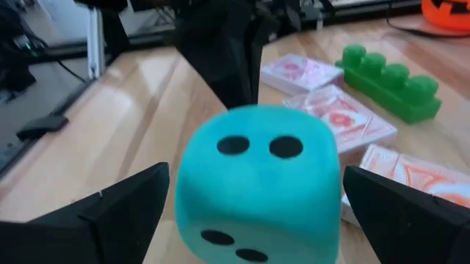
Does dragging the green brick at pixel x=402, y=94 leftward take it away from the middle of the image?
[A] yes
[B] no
B
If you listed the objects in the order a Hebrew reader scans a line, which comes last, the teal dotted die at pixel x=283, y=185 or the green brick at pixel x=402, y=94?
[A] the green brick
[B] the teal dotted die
B
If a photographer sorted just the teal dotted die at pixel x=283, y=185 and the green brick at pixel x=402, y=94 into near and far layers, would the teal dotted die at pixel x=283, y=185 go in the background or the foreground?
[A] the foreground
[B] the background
A
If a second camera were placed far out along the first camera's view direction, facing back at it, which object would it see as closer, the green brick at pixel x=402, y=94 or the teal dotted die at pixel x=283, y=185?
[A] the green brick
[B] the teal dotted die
A
